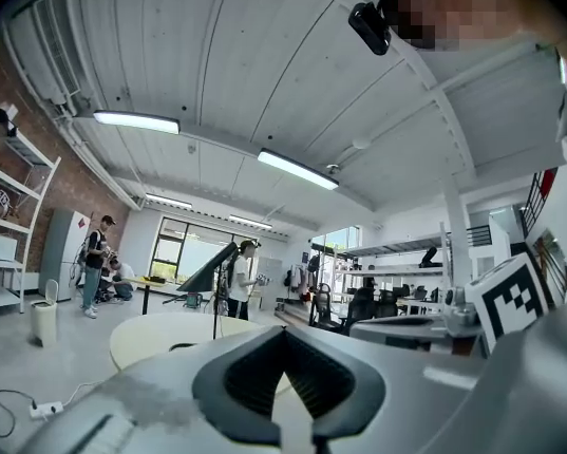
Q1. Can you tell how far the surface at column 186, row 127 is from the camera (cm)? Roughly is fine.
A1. around 155 cm

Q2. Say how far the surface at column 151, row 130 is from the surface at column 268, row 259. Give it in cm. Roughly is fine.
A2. around 419 cm

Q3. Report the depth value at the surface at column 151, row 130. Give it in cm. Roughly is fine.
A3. around 162 cm

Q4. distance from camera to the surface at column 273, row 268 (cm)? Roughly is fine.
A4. around 482 cm

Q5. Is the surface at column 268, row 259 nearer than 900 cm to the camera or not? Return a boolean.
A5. true

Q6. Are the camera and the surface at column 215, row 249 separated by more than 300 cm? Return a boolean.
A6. true

